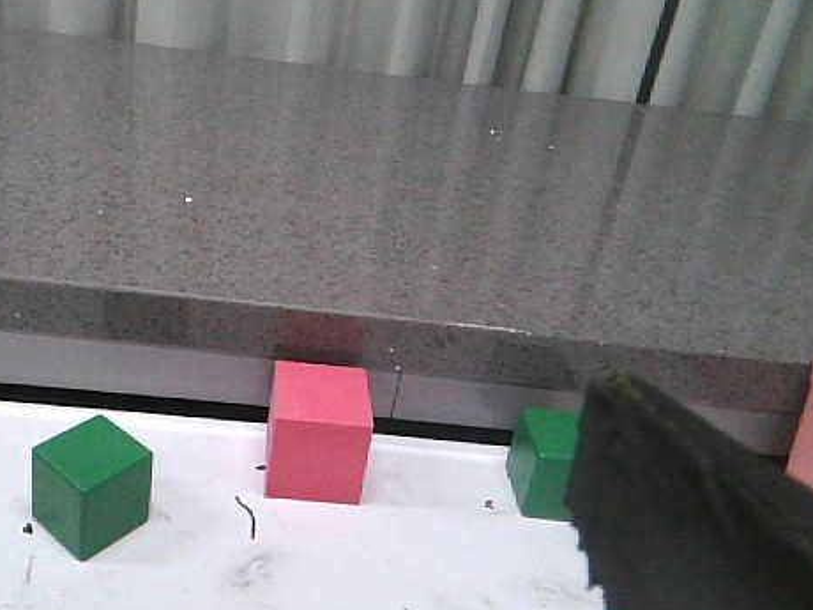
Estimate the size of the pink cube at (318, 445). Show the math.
True span ≈ 8.0 cm
Edges: (313, 498), (326, 366)
Span in pixels = √((326 − 313)² + (498 − 366)²) = 133 px
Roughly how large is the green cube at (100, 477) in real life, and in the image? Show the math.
True span ≈ 7.3 cm
Edges: (36, 519), (146, 448)
Span in pixels = √((146 − 36)² + (519 − 448)²) = 131 px
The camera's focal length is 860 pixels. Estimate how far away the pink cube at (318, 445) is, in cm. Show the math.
Distance = focal length × true span / span in pixels = 860 × 8.0 / 133 = 51.7 cm
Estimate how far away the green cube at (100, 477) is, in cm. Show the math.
Distance = focal length × true span / span in pixels = 860 × 7.3 / 131 = 47.9 cm
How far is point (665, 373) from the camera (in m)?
0.573
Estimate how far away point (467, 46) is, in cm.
114.4
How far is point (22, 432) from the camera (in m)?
0.556
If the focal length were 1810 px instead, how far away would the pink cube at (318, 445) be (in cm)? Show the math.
Distance = focal length × true span / span in pixels = 1810 × 8.0 / 133 = 108.9 cm
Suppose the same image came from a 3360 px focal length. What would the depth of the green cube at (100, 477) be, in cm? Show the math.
Distance = focal length × true span / span in pixels = 3360 × 7.3 / 131 = 187.2 cm
